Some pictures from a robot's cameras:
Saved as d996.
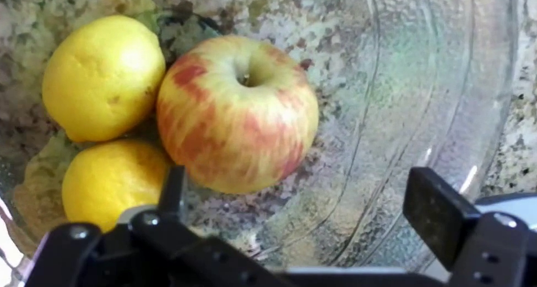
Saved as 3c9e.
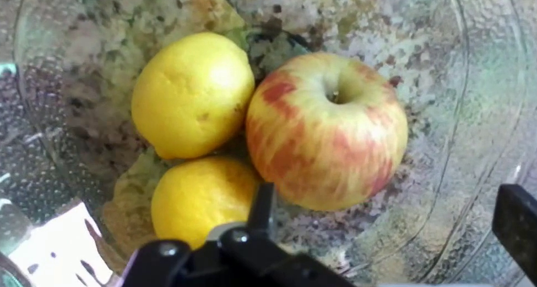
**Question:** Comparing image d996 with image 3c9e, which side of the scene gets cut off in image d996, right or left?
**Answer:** Left

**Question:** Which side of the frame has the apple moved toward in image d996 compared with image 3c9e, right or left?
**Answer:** Left

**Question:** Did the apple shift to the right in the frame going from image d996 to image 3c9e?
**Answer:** Yes

